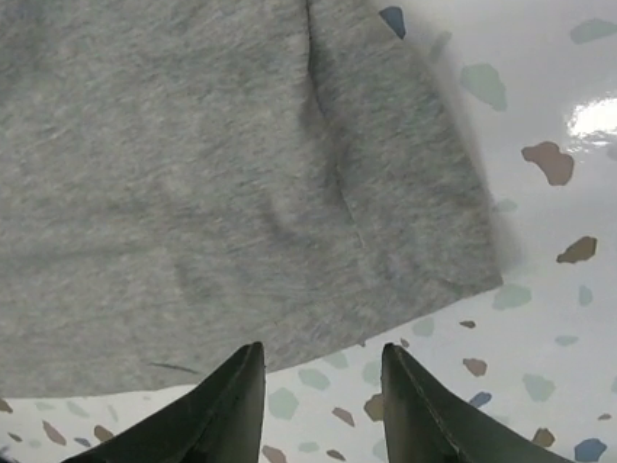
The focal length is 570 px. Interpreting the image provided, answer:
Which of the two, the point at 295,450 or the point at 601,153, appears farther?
the point at 295,450

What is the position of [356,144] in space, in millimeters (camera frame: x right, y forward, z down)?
(18, 214, -32)

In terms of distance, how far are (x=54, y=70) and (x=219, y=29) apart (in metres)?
0.079

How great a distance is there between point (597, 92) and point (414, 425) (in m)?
0.144

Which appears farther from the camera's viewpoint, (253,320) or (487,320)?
(253,320)

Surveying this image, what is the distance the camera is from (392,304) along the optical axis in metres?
0.237

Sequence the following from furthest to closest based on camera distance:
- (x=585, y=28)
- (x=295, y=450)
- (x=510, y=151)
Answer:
(x=295, y=450)
(x=510, y=151)
(x=585, y=28)

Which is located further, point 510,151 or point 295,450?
point 295,450

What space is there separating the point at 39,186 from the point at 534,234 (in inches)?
8.49

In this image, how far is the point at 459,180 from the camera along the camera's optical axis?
0.209 metres

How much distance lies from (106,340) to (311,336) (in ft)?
0.378

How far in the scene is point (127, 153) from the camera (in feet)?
0.805

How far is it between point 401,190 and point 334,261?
42mm

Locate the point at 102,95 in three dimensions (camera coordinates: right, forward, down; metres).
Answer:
(-0.083, 0.238, -0.054)

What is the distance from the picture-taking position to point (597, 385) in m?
0.227

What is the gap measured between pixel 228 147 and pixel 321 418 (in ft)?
0.464

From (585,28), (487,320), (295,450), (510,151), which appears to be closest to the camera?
(585,28)

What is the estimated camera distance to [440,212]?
21.6 cm

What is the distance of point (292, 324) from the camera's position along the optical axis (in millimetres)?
259

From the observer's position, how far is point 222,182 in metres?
0.236

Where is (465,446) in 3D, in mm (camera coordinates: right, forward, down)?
(22, 78, 30)

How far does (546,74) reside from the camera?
0.189m

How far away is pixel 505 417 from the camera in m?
0.247
